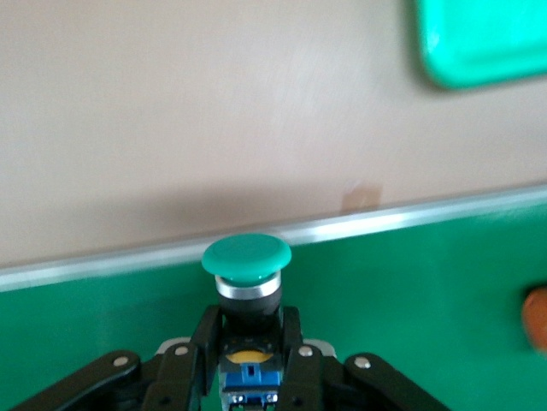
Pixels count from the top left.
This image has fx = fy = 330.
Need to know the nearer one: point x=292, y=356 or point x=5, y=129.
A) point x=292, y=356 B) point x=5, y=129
A
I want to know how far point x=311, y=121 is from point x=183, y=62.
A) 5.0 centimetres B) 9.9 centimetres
B
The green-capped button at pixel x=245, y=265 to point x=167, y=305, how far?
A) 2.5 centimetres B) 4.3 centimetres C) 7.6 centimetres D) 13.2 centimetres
D
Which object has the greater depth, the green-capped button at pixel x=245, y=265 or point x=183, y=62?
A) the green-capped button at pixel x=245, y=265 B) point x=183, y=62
B
